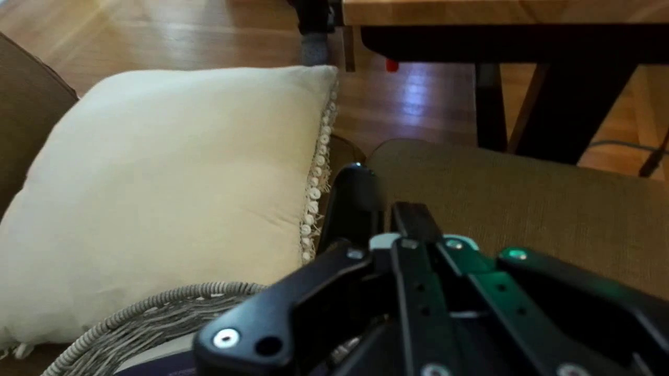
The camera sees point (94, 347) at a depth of 10 inches.
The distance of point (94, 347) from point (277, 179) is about 10 inches.
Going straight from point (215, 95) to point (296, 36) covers 49 inches.
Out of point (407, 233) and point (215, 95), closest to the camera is point (407, 233).
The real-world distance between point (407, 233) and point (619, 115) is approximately 58 inches.
